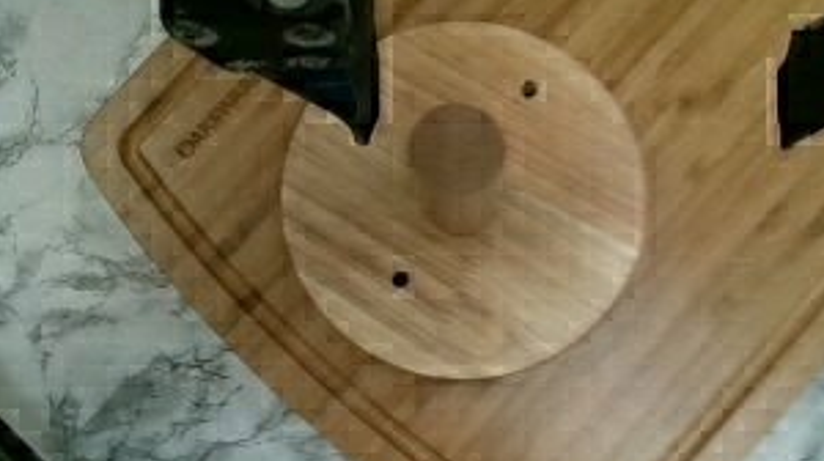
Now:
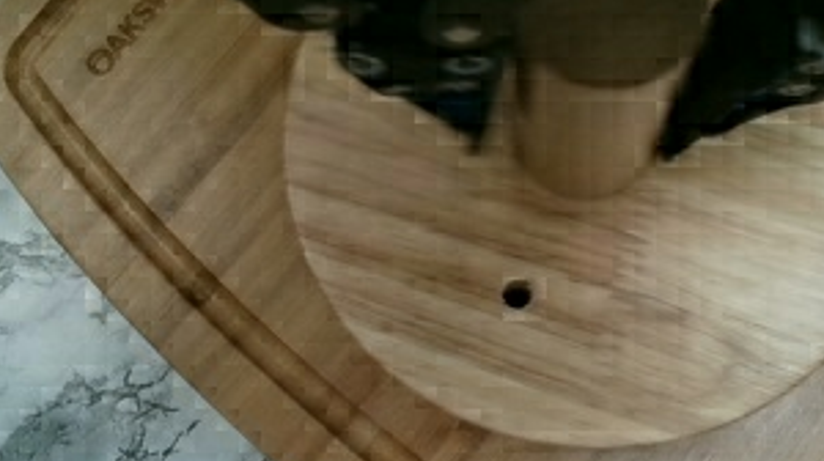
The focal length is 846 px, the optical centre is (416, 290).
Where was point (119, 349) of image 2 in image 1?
[189, 336]
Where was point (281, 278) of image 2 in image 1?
[303, 297]
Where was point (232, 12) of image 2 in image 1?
[275, 120]
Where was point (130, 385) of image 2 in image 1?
[198, 360]
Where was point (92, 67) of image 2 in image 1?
[180, 151]
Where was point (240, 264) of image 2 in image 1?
[277, 287]
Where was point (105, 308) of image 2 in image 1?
[181, 308]
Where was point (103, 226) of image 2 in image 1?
[187, 257]
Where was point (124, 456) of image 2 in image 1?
[193, 406]
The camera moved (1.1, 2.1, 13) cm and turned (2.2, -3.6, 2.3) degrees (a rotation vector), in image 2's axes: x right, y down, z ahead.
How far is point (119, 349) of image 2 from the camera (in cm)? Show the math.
In image 1: (189, 336)
Lens distortion: small
With the camera's turn undone = (189, 336) rotated by (-2.2, 3.6, -2.3) degrees = (247, 376)
Parallax in x = 247 - 119 = 128 px
Pixels from centre = 247 - 416 = -169 px
Depth = (focal length * move right - pixels from centre * move ahead) / parallax = (846 * 1.1 - (-169) * 13) / 128 = (930.6 - (-2197)) / 128 = 3127.6 / 128 = 24.4 cm
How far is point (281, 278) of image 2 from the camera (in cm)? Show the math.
In image 1: (303, 297)
Lens distortion: small
With the camera's turn undone = (303, 297) rotated by (-2.2, 3.6, -2.3) degrees = (358, 333)
Parallax in x = 358 - 281 = 77 px
Pixels from centre = 358 - 416 = -58 px
Depth = (focal length * move right - pixels from centre * move ahead) / parallax = (846 * 1.1 - (-58) * 13) / 77 = (930.6 - (-754)) / 77 = 1684.6 / 77 = 21.9 cm
